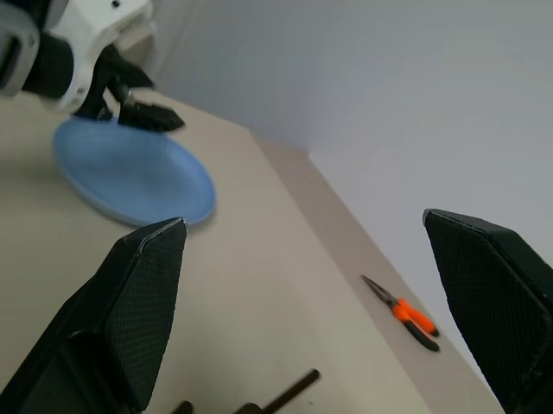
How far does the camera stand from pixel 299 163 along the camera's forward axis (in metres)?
0.81

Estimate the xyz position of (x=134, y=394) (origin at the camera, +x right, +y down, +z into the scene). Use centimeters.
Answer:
(-2.7, 3.7, 6.6)

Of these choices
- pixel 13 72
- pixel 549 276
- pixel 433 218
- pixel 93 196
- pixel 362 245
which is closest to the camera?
pixel 549 276

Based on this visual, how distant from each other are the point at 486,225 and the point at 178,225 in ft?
0.26

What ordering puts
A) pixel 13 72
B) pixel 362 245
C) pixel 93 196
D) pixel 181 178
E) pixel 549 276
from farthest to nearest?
pixel 362 245
pixel 181 178
pixel 93 196
pixel 13 72
pixel 549 276

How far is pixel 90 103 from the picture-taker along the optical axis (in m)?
0.29

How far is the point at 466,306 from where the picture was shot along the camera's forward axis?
81mm

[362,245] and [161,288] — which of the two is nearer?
[161,288]

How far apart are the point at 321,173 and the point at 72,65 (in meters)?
0.64

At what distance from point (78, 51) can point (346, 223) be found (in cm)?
57.4

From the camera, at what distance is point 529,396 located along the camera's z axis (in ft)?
0.21

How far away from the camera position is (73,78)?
0.815 ft

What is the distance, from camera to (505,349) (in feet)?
0.22

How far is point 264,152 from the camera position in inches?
29.58

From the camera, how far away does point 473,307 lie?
0.08 metres

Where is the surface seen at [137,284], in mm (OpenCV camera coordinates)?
(-27, 16, 68)

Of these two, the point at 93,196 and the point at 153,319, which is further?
the point at 93,196

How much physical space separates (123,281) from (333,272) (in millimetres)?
486

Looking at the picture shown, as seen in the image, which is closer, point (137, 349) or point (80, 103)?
point (137, 349)

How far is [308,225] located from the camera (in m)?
0.60

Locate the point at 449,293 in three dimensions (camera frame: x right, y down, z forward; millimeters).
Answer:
(47, 23, 89)

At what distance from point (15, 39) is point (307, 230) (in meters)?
0.45

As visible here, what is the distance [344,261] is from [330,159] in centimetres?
31.8
